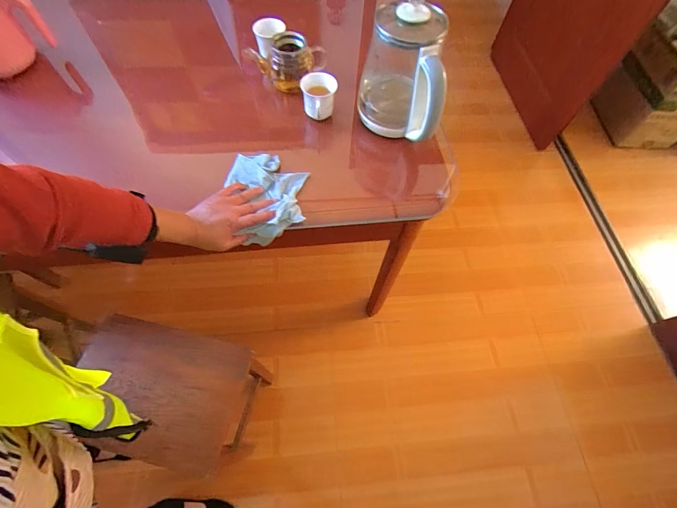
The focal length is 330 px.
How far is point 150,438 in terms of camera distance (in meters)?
0.69

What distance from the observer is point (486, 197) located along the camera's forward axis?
5.101 ft

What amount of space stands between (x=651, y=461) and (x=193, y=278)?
171.2 centimetres

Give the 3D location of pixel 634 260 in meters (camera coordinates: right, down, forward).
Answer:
(1.329, 0.030, 1.491)

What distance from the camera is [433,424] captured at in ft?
3.58

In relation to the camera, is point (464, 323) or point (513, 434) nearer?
point (513, 434)

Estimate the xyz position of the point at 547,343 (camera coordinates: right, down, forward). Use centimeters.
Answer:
(78.4, 33.7, 124.8)

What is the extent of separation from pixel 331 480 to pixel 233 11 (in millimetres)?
2123

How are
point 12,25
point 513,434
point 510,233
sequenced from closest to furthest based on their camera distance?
point 12,25, point 513,434, point 510,233

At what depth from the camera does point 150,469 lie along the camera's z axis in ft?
3.37

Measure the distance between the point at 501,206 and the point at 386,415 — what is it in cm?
104.6

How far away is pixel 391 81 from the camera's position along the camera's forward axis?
26.98 inches

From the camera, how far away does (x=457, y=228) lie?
145.7cm

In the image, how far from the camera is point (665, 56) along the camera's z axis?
4.298 feet

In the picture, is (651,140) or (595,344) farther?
(651,140)

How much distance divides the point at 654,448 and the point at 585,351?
0.33 meters

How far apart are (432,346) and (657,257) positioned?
112.7cm

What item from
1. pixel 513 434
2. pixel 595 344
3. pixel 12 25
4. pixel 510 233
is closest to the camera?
pixel 12 25

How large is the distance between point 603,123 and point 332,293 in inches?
59.97

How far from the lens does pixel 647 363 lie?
47.56 inches

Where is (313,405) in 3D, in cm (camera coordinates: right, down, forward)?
(-8.4, 51.3, 112.4)

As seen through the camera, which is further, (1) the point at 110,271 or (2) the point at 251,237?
(1) the point at 110,271

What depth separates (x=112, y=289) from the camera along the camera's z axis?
1278 mm
